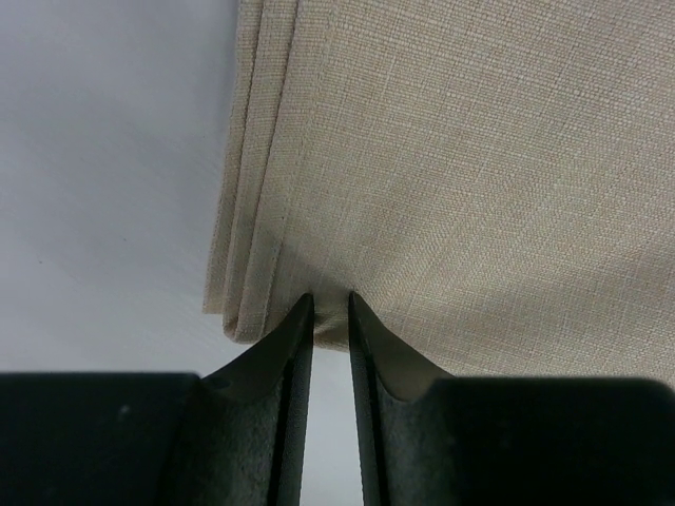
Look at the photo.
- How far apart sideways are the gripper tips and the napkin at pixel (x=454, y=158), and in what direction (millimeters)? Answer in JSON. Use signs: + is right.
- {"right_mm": 37}
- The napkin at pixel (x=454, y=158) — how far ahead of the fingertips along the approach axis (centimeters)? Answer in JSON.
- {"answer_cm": 1.7}
